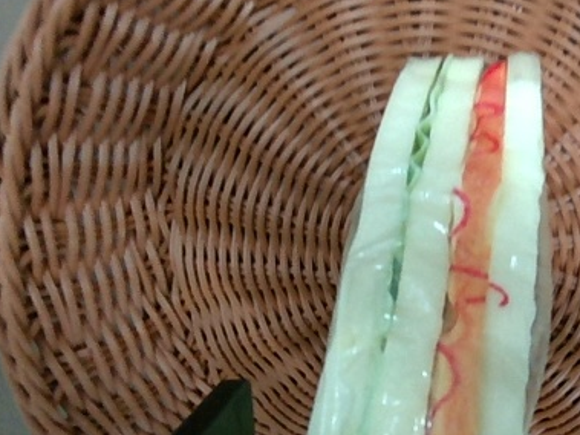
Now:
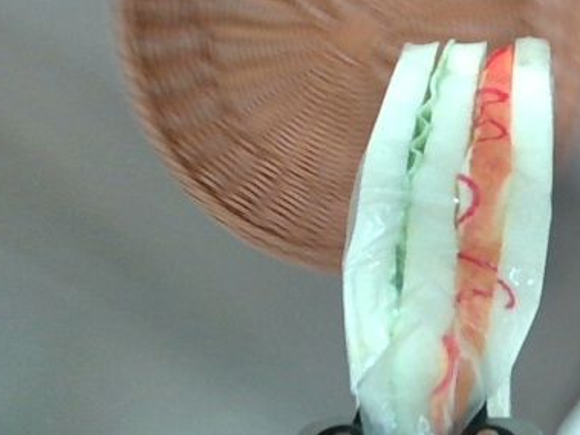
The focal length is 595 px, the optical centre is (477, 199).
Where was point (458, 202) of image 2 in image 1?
moved
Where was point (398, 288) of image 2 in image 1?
moved
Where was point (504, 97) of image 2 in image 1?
moved
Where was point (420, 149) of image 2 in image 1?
moved
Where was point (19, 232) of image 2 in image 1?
out of view
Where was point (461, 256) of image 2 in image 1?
moved
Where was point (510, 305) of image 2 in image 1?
moved
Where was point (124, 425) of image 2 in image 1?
out of view
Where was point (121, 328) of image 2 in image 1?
out of view
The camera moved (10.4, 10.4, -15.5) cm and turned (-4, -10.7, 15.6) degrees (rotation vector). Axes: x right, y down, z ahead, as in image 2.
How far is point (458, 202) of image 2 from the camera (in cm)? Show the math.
Same point in image 1: it moved, so can't triangulate
Estimated depth ≈ 14.4 cm
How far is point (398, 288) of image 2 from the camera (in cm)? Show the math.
Same point in image 1: it moved, so can't triangulate
Estimated depth ≈ 13.5 cm
